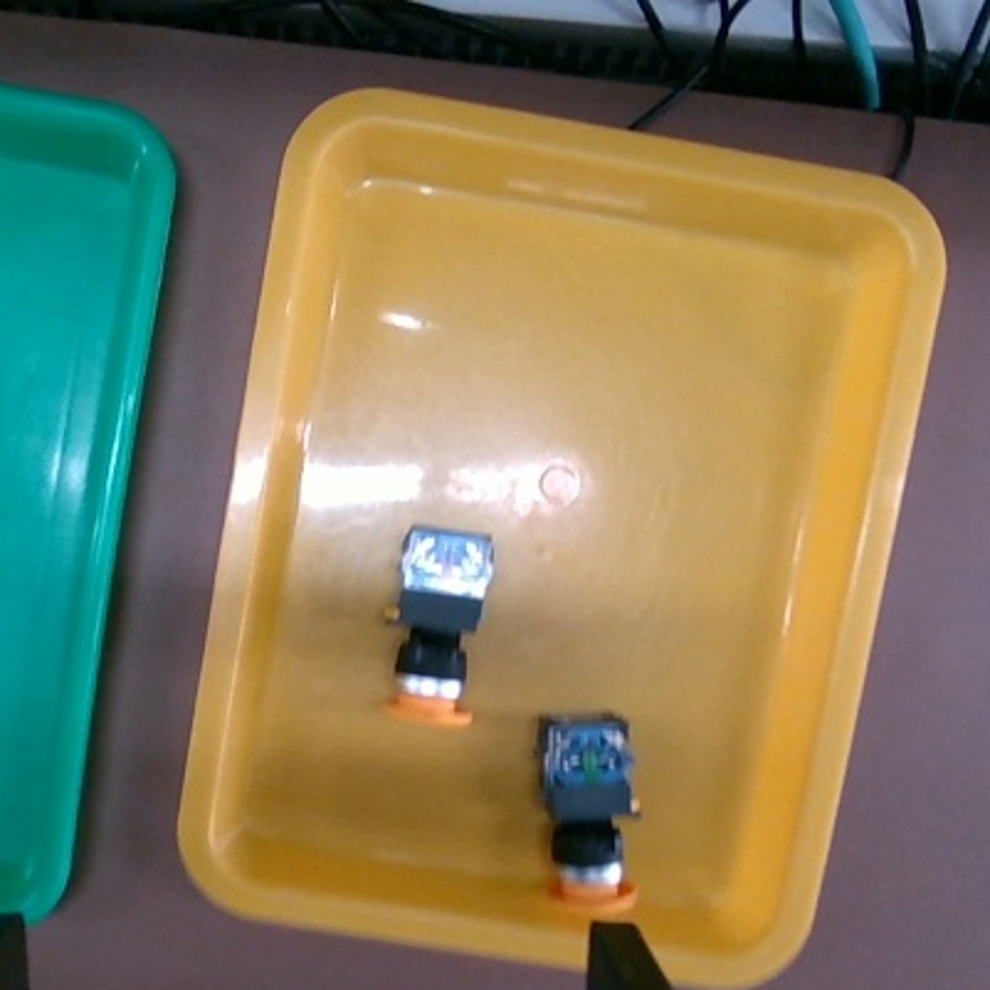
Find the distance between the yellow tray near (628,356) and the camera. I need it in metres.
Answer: 0.403 metres, roughly.
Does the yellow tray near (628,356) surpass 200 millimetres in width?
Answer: Yes.
